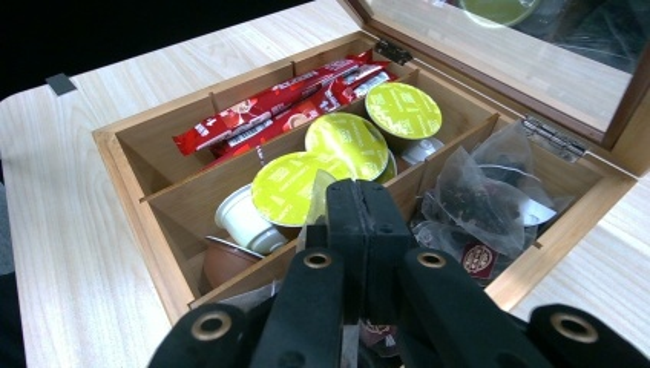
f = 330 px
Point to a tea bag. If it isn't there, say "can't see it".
(468, 190)
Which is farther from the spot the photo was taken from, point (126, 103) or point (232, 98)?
point (126, 103)
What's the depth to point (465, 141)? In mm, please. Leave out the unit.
204
